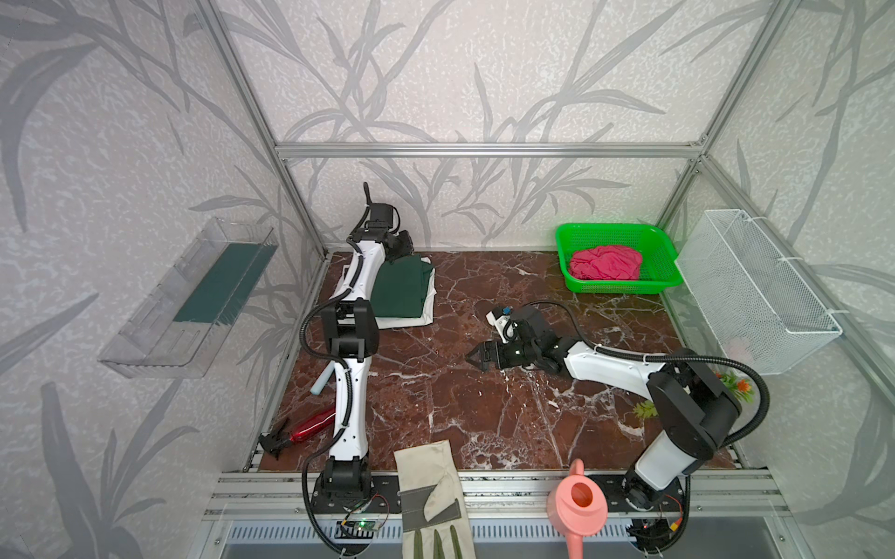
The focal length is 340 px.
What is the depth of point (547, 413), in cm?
87.1
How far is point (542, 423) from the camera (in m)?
0.854
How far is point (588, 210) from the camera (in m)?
1.174
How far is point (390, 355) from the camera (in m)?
0.978
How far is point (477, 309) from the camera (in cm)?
108.0
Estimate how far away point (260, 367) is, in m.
0.934
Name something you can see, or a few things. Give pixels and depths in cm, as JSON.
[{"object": "beige gardening glove", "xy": [428, 475], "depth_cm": 76.9}, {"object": "pink crumpled t-shirt", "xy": [614, 262], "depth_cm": 113.1}]
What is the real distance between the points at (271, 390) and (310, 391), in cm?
15.4
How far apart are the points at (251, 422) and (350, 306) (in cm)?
49.9
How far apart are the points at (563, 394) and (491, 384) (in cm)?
19.2
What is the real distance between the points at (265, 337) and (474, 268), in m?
0.661
